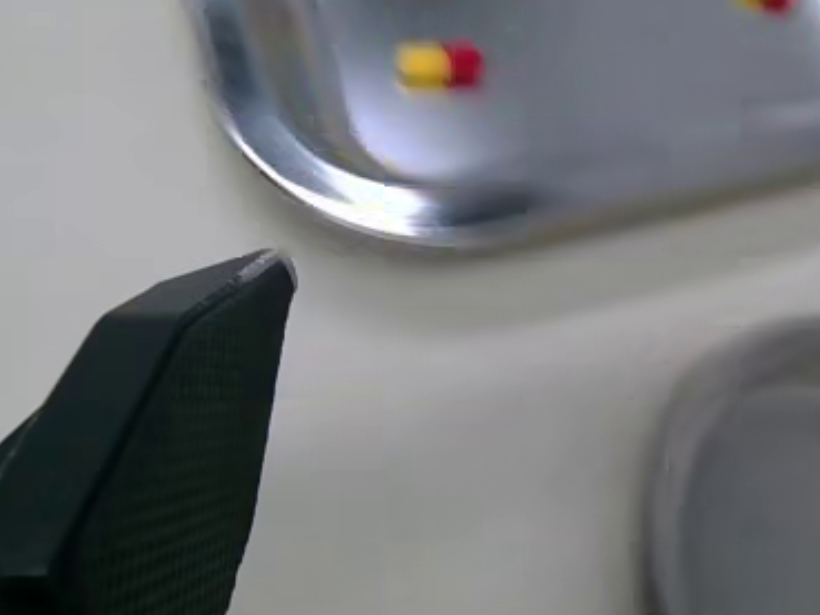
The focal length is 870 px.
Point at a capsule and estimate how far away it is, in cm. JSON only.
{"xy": [430, 65], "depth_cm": 20.9}
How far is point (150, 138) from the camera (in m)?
0.191
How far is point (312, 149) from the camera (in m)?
0.174
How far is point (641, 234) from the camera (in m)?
0.199
